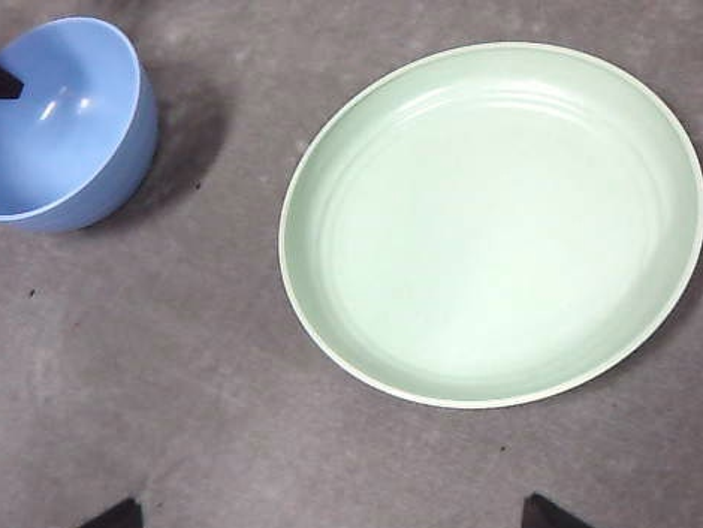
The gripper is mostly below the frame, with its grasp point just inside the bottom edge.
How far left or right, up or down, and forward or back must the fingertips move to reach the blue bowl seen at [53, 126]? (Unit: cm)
18.3cm to the left, 5.2cm up and 36.7cm forward
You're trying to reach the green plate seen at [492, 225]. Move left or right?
Right
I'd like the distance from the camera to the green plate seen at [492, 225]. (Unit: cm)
35.0cm
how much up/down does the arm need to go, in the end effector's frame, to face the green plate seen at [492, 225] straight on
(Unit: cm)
0.9cm up
